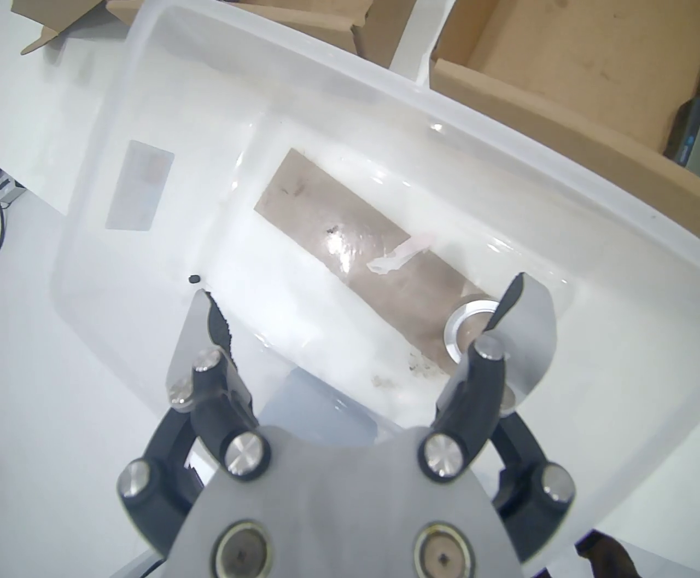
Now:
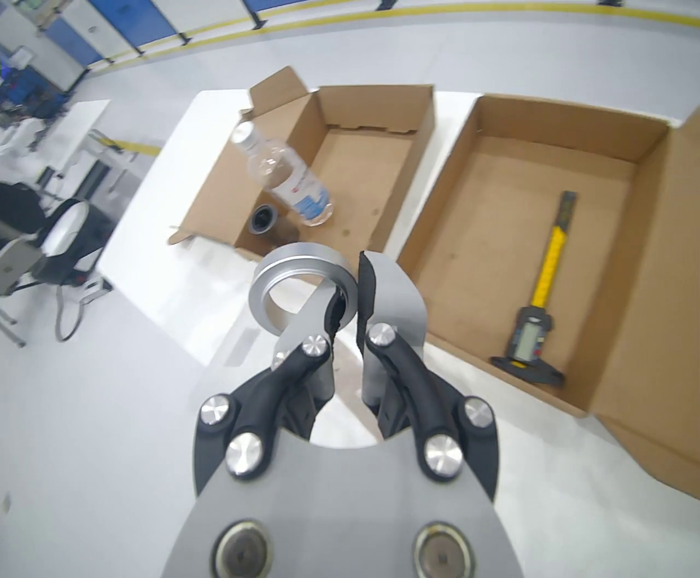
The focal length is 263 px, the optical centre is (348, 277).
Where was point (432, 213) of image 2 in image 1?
out of view
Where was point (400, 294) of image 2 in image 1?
moved
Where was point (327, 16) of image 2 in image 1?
out of view
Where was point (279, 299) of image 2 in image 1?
[213, 115]
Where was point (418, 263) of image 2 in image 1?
[494, 14]
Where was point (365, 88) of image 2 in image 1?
out of view
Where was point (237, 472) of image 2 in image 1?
on the gripper
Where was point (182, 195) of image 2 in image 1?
out of view
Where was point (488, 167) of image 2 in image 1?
out of view
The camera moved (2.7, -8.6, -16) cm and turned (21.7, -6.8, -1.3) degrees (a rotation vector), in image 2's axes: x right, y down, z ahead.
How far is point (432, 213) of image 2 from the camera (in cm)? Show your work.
Match in image 1: out of view, so can't triangulate
Estimated depth ≈ 34.1 cm
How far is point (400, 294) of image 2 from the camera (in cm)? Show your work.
Match in image 1: it moved, so can't triangulate
Estimated depth ≈ 9.6 cm
